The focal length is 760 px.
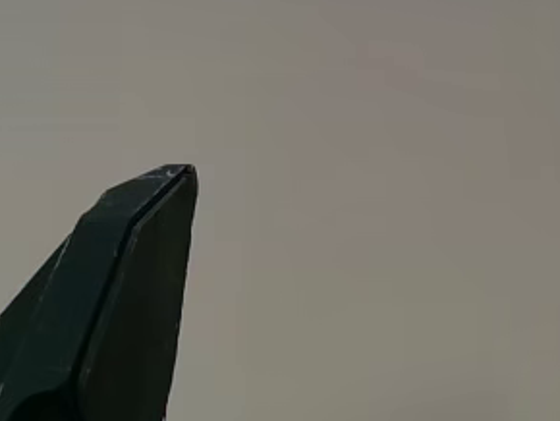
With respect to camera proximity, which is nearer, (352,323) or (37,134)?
(352,323)

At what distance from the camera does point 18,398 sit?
0.078m

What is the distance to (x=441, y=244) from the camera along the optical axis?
297 mm

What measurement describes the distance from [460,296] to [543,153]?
0.099 meters

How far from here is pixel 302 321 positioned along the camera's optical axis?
10.97 inches

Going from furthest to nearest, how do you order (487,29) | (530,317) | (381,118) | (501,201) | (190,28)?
(190,28)
(487,29)
(381,118)
(501,201)
(530,317)

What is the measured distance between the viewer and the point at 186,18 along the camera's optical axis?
0.548 m

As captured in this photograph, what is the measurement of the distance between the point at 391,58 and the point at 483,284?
0.202 meters

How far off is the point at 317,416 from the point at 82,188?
0.192 metres

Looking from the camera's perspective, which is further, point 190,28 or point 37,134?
point 190,28

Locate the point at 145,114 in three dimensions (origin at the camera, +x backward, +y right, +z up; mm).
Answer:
(-436, -75, 55)

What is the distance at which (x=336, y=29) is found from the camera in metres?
0.488

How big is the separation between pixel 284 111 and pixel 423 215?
0.411 ft

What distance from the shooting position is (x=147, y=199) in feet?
0.347

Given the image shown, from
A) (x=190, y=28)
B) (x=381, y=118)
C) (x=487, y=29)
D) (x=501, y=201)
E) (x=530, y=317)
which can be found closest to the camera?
(x=530, y=317)

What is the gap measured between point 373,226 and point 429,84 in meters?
0.127

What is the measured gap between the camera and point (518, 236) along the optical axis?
0.959ft

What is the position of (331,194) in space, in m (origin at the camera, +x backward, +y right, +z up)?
(-0.340, 0.023, 0.008)

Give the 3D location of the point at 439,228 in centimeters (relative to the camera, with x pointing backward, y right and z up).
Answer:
(-30.5, 6.5, -0.7)

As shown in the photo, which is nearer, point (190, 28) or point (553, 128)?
point (553, 128)

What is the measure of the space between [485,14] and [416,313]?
10.59 inches

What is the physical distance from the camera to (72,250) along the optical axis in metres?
0.096

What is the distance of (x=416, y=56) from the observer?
436mm
